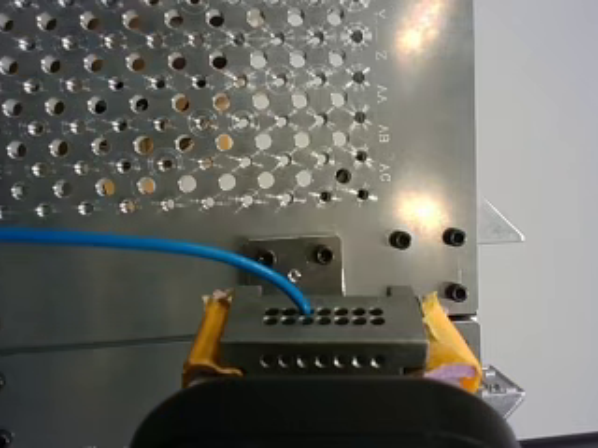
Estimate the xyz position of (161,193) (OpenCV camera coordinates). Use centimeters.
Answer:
(-6.9, -1.6, 28.7)

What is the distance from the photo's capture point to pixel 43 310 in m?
0.287

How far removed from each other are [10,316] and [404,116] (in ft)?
0.737

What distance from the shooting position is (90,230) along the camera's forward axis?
0.285 meters

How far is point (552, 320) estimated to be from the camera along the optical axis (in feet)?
1.122

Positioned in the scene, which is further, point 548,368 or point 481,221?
point 548,368

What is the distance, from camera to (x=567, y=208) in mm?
332

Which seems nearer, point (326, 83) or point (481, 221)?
point (326, 83)

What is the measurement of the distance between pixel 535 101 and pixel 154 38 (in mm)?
211

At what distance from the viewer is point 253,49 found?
0.937ft

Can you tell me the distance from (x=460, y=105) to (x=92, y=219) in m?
0.198

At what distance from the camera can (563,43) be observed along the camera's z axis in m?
0.319

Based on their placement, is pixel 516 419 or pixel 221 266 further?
pixel 516 419

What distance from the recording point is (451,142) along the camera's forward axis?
11.73 inches

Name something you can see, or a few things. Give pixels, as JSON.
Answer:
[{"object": "grey connector block", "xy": [326, 323]}, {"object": "thin blue cable", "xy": [99, 241]}]

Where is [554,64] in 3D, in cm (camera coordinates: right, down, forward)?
(14.5, -9.1, 32.0)

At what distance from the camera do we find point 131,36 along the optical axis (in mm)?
280

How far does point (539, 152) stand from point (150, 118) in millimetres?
217
